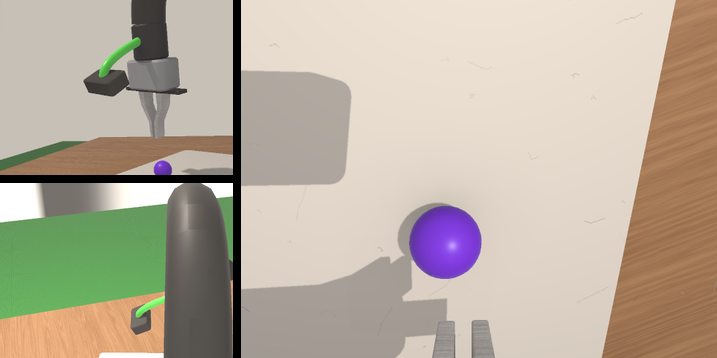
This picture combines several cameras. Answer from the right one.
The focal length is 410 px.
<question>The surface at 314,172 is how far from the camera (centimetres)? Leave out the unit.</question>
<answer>18.0</answer>
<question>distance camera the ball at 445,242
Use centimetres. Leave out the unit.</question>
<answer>17.2</answer>
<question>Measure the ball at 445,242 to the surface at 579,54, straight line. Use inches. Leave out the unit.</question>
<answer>3.9</answer>
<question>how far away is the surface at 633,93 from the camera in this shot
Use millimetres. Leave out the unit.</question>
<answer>190</answer>
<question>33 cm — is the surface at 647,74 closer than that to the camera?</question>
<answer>Yes</answer>
